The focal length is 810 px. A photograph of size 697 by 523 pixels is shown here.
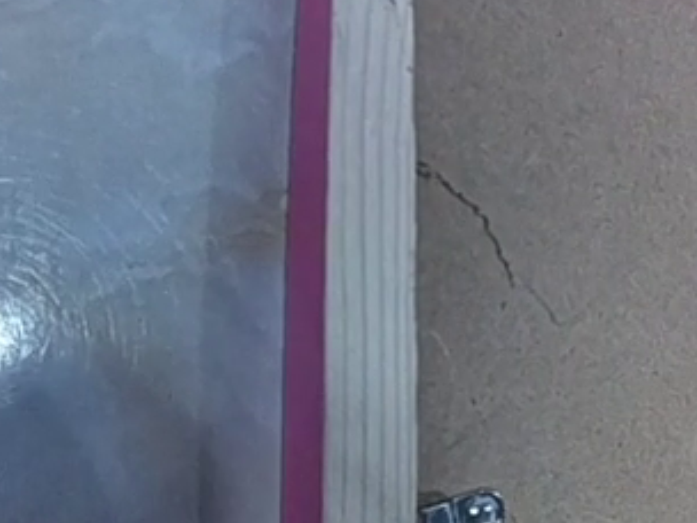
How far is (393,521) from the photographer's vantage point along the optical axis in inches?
4.33

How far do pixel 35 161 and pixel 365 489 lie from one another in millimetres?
71

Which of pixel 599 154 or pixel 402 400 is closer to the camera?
pixel 402 400

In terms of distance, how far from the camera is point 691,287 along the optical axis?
0.146 metres

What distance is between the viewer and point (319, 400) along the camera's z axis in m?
0.112

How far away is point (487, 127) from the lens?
136 mm

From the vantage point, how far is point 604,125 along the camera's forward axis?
5.73 inches

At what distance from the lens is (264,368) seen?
12.8 centimetres

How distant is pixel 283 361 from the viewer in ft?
0.423

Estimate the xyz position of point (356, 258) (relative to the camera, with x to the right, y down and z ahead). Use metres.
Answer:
(0.001, 0.000, 0.116)

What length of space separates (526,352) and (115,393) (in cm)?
6.6

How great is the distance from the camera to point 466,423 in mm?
124

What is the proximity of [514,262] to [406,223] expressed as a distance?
2.4cm

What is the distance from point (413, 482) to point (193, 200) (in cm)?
5.6

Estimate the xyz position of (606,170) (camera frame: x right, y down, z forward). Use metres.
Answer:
(0.048, -0.016, 0.144)

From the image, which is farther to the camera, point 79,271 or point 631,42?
point 631,42

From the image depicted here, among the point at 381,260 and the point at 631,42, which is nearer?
the point at 381,260

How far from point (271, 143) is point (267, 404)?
0.143 ft

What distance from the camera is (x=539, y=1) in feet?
0.477

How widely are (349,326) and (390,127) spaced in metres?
0.031

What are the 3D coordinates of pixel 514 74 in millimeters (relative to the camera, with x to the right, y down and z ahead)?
(30, -33, 140)
